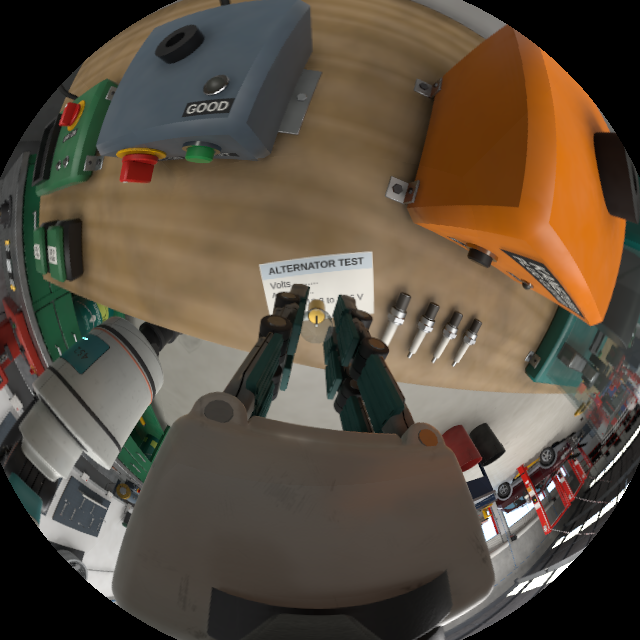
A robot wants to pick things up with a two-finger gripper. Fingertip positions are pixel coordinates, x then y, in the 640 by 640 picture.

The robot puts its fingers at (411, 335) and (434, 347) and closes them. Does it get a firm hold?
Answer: No

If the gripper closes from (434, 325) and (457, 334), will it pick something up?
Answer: Yes

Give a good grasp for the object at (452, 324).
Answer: [[431, 326], [461, 331]]

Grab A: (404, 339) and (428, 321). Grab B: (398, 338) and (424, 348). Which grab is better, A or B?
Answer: B

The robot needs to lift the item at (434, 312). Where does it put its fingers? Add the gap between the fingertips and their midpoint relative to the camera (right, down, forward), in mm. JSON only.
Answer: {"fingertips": [[405, 326], [427, 334]], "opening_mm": 40, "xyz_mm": [129, 14, 259]}

